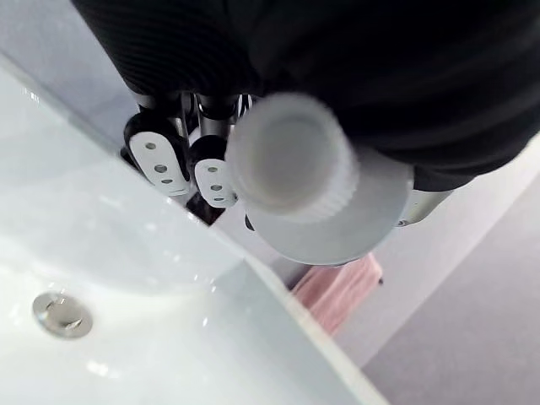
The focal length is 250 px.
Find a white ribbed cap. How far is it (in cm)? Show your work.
Pixel: (291, 158)
Opposite edges: (258, 102), (320, 219)
Apparent span = sqrt((320 - 258)^2 + (219 - 102)^2) = 132 px
True span: about 3.4 cm
Distance = focal length * true span / apparent span = 250 * 3.4 / 132 = 6.4 cm
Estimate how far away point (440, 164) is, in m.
0.061
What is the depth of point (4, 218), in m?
0.253
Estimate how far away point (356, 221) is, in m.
0.071
